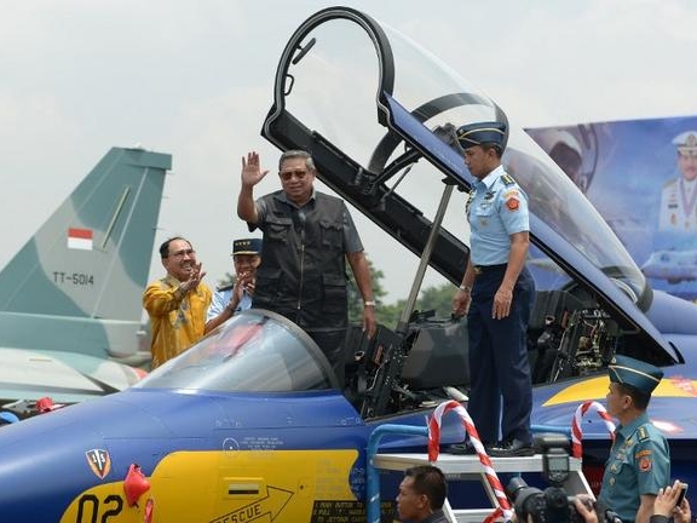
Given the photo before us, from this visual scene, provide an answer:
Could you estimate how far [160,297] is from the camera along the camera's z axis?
27.3 feet

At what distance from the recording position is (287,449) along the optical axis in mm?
6137

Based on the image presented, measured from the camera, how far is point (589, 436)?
672 cm

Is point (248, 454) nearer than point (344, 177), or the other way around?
point (248, 454)

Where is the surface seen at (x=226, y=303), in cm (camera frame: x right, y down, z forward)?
(-92, 32, 967)

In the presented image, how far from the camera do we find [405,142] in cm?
706

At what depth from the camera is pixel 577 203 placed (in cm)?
795

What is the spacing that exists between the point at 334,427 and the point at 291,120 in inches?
95.5

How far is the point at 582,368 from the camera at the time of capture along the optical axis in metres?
7.71

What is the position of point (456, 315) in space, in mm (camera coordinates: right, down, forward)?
(628, 312, 7382)

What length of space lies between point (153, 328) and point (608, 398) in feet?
12.4

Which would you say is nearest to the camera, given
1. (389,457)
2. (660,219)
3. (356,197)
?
(389,457)

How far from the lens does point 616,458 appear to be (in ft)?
18.7

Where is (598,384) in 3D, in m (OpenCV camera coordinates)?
(1.47, 0.72, 7.47)

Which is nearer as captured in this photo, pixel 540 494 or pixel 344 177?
pixel 540 494

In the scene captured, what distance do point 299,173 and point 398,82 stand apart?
821 mm

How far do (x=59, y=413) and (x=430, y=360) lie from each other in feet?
7.37

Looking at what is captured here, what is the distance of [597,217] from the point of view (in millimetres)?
8067

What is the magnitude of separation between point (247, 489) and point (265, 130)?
2.83 m

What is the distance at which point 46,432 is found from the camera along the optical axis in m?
5.72

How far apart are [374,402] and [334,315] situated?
0.56 metres

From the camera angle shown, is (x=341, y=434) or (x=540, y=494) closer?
(x=540, y=494)

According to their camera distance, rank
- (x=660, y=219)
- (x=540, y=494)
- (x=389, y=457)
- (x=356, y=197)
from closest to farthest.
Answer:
1. (x=540, y=494)
2. (x=389, y=457)
3. (x=356, y=197)
4. (x=660, y=219)
